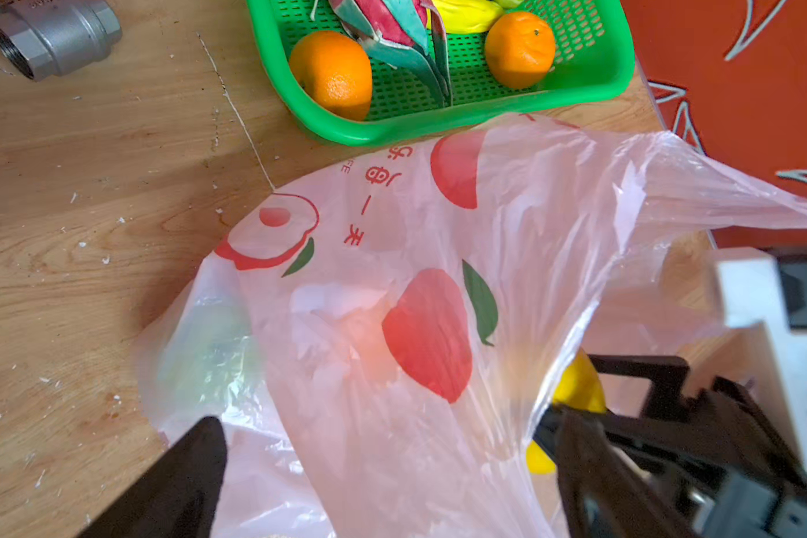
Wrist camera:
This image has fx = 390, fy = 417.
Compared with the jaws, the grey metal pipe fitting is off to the left.
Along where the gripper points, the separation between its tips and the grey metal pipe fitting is 21 cm.
